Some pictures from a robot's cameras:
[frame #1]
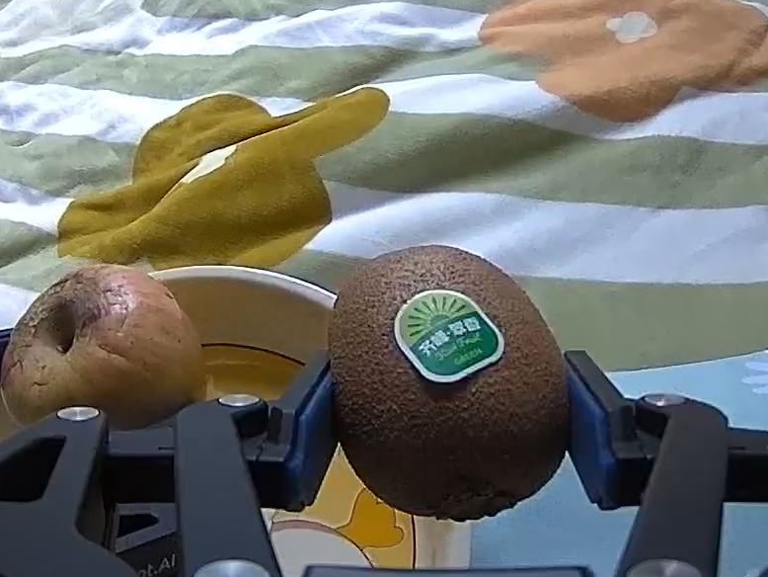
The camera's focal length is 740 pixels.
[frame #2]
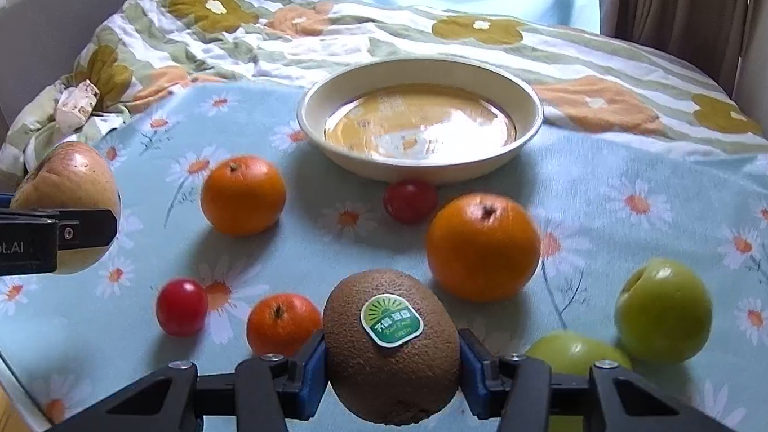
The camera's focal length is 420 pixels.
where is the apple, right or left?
right
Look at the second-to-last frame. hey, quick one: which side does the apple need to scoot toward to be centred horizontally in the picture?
right
